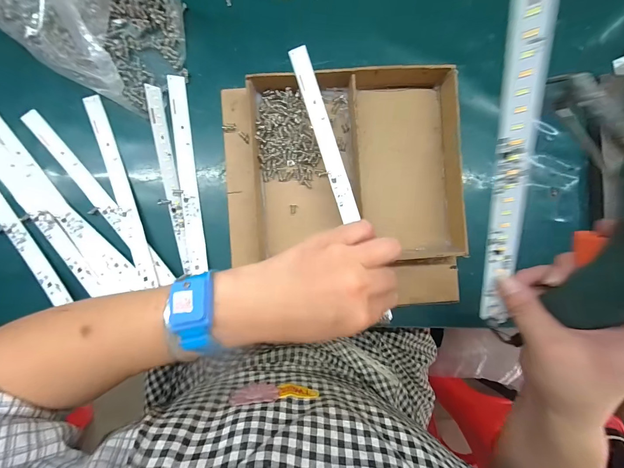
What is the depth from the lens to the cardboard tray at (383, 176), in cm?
31.2
